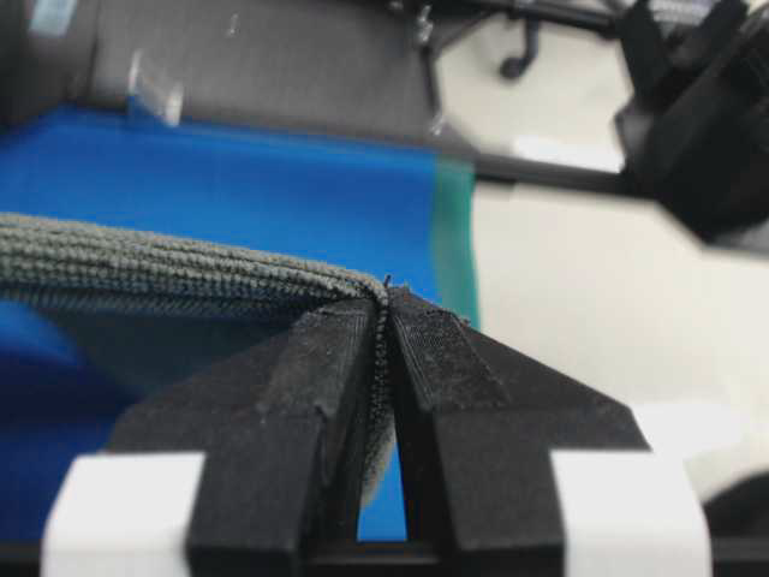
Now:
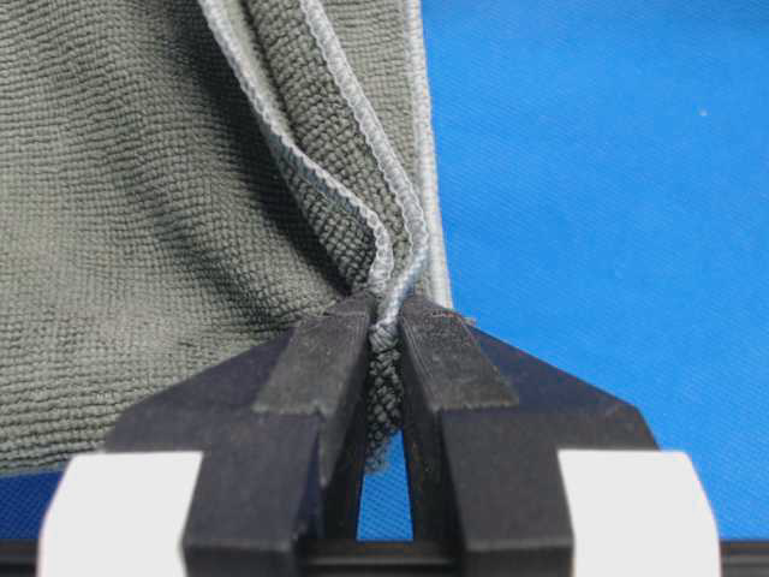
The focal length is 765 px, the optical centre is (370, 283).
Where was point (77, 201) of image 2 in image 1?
out of view
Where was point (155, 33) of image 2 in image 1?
out of view
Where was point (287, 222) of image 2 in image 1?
out of view
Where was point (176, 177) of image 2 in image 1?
out of view
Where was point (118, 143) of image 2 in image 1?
out of view
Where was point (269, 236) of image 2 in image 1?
out of view
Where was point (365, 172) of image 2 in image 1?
out of view
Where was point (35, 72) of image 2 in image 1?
out of view
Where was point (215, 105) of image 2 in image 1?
out of view
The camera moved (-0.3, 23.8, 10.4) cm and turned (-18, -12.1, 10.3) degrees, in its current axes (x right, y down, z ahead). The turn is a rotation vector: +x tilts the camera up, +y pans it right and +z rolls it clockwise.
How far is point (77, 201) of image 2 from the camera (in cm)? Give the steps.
In image 1: out of view, so can't triangulate
Depth ≈ 18.1 cm
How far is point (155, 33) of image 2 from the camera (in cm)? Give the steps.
In image 1: out of view, so can't triangulate
Depth ≈ 18.0 cm
